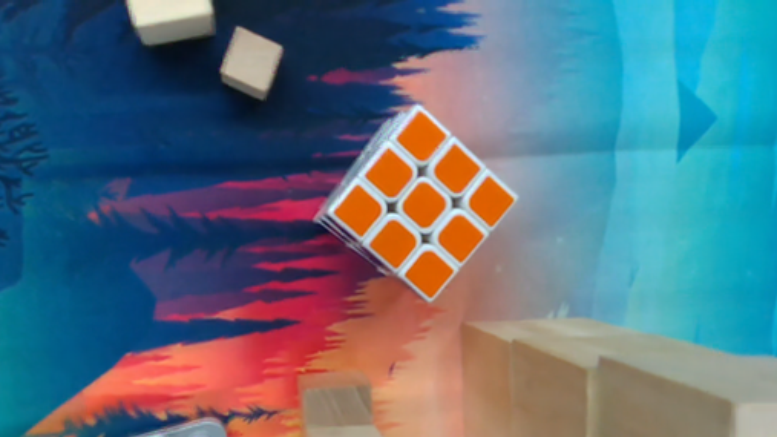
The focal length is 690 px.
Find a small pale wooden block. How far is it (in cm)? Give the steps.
Pixel: (252, 60)
Opposite edges: (240, 90), (261, 37)
Size in the image = √((261 - 240)² + (90 - 37)²) = 57 px
Actual size ≈ 2.3 cm
Distance from the camera = focal length · actual size / size in the image = 690 · 2.3 / 57 = 27.8 cm
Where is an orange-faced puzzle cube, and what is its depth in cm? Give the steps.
Pixel: (416, 207)
Opposite edges: (369, 260), (464, 145)
Size in the image = √((464 - 369)² + (260 - 145)²) = 149 px
Actual size ≈ 5.7 cm
Distance from the camera = focal length · actual size / size in the image = 690 · 5.7 / 149 = 26.4 cm
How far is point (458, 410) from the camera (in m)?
0.337
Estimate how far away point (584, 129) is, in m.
0.332
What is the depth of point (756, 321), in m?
0.357
